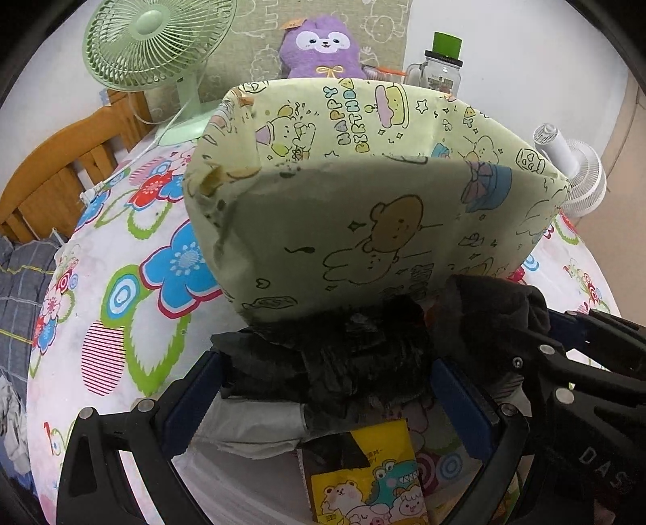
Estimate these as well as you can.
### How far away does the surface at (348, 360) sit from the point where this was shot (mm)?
97 mm

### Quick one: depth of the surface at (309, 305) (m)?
0.105 m

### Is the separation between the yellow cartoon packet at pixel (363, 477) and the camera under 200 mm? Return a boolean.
true

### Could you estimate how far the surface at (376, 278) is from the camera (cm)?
10.1 cm

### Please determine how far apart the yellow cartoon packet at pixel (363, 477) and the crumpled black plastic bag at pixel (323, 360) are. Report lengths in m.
0.055 m

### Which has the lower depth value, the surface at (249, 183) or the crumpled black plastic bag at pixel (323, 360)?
the surface at (249, 183)

